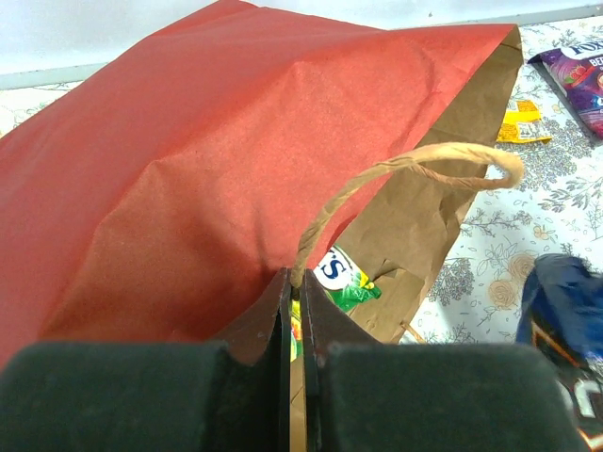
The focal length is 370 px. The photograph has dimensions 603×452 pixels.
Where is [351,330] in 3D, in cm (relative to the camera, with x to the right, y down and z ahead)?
(1.1, 2.3, 8.6)

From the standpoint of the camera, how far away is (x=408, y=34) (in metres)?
0.154

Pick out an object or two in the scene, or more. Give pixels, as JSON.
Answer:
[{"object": "cord handle", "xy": [415, 165]}]

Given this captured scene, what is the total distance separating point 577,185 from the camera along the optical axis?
0.424 metres

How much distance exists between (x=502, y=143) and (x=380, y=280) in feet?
0.821

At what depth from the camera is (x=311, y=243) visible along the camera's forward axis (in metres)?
0.140

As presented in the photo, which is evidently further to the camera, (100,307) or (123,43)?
(123,43)

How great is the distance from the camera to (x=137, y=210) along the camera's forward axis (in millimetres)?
131

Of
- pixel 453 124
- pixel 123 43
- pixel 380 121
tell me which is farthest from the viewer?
pixel 123 43

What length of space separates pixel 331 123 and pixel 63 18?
386 mm

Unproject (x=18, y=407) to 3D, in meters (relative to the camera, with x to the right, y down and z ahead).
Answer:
(-0.024, 0.015, 0.031)

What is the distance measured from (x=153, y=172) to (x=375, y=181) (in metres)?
0.084

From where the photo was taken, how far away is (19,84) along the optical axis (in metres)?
0.391

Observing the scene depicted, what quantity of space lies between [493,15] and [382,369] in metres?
0.667

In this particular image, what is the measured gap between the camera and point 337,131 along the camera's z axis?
0.149 m

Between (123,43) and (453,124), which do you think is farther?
(123,43)

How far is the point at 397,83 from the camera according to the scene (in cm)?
15.2

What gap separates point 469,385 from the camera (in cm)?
3.2
